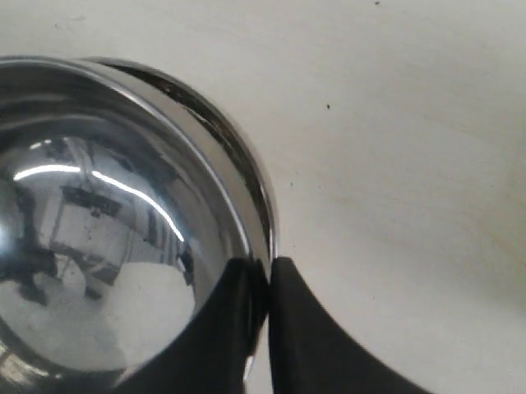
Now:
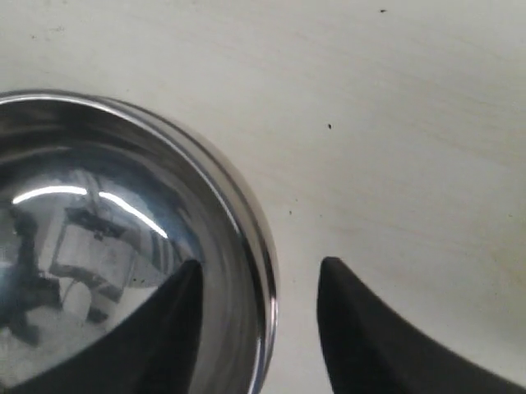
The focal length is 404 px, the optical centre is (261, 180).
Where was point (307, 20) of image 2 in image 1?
[307, 7]
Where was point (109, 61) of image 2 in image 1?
[126, 46]
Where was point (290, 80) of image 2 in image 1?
[292, 63]
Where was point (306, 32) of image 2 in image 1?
[306, 19]
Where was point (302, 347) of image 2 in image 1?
hidden
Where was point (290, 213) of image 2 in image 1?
[292, 185]
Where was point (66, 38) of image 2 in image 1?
[86, 25]
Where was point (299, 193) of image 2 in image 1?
[300, 167]
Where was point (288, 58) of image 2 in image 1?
[290, 43]
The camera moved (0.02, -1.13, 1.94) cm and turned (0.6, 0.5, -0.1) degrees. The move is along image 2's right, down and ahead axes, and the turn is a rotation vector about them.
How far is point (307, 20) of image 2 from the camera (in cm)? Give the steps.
In image 1: (307, 7)
Lens distortion: small
With the camera's turn undone = (307, 7) rotated by (-0.6, -0.5, 0.1) degrees = (304, 12)
Disparity in y = 12 − 20 = -8 px, too small to triangulate
Estimated depth ≈ 19.2 cm
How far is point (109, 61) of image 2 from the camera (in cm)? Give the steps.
In image 1: (126, 46)
Lens distortion: small
With the camera's turn undone = (126, 46) rotated by (-0.6, -0.5, 0.1) degrees = (123, 50)
Disparity in x = 123 − 109 = 14 px
Pixels from centre = 123 − 261 = -138 px
Depth = (focal length × move right − pixels from centre × move ahead) / disparity = (404 × 0.02 − (-138) × 1.94) / 14 = (8.08 − (-267.72)) / 14 = 275.8 / 14 = 19.7 cm
